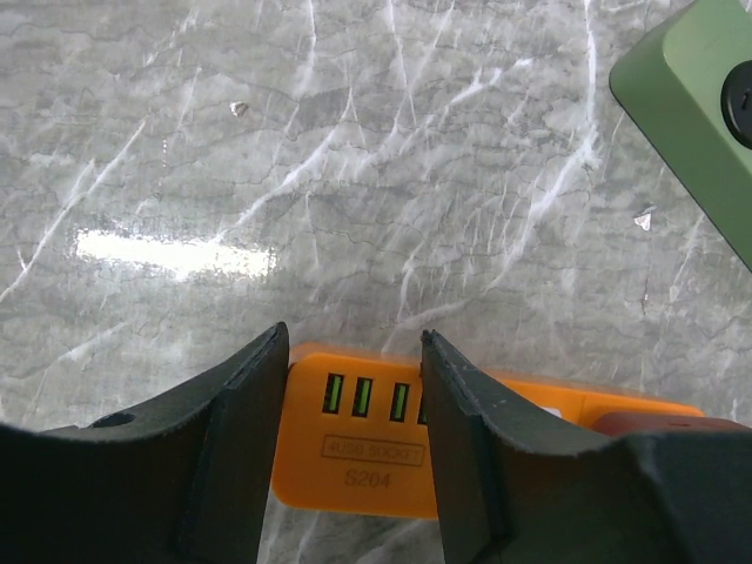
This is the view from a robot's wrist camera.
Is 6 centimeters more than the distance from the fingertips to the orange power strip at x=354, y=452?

yes

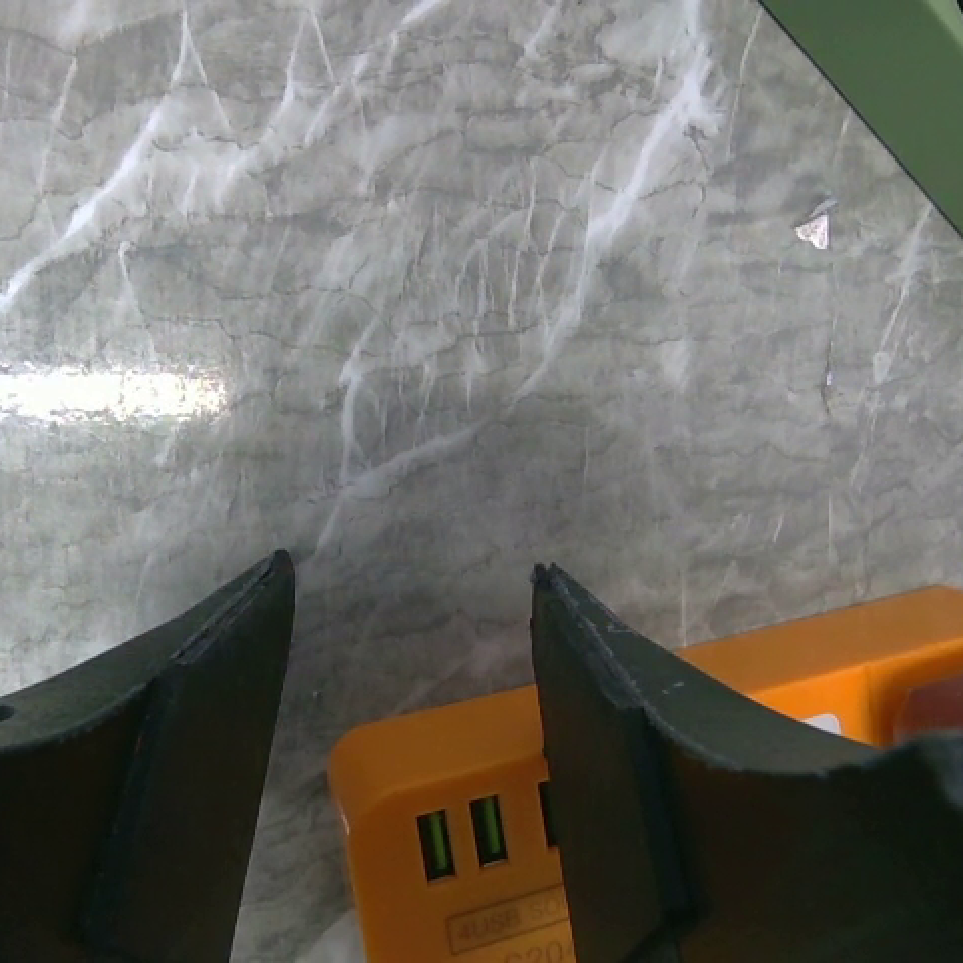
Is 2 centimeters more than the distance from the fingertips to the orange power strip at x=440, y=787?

no

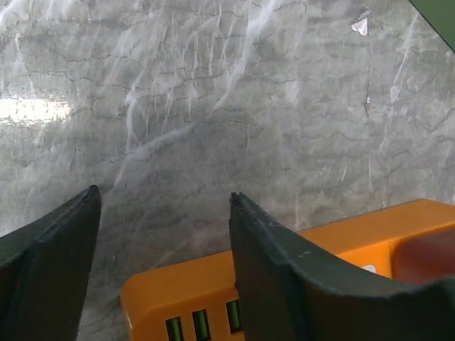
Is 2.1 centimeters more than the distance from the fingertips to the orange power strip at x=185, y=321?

no

